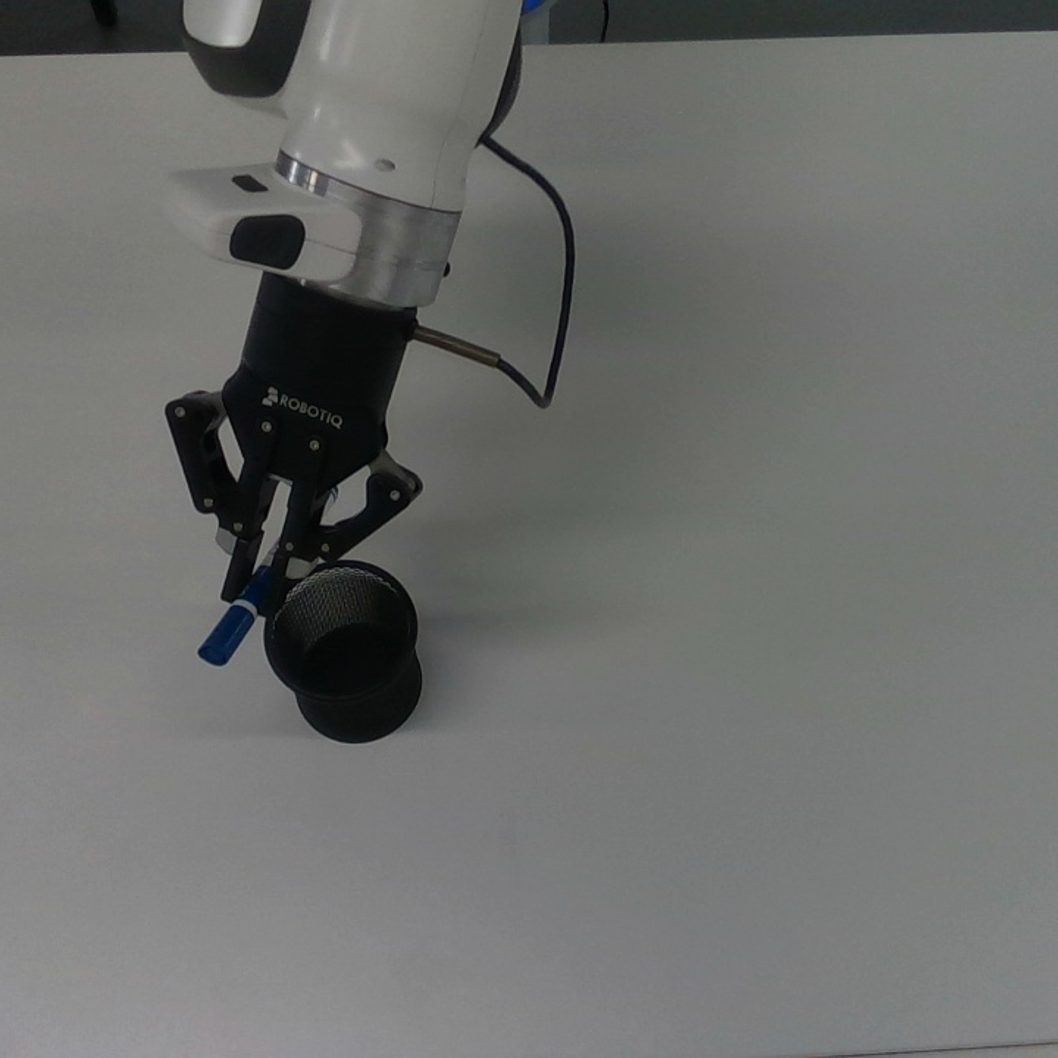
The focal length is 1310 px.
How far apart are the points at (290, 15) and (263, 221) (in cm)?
9.8
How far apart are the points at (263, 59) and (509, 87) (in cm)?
14.9
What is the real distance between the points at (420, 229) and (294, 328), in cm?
7.4
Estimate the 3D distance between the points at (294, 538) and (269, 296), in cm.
12.4
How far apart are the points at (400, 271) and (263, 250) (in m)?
0.063
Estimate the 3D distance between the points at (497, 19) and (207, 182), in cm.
14.3
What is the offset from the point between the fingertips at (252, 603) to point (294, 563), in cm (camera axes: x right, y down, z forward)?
2.6, -2.1, -1.8
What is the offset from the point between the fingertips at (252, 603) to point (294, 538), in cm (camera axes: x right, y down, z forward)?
2.8, -3.4, -2.8
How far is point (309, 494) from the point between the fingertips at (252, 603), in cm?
7.9
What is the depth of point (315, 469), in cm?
64.1
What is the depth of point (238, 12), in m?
0.588
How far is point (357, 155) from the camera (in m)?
0.568
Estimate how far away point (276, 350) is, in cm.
60.7
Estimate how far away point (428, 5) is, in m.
0.546
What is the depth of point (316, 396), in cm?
61.0
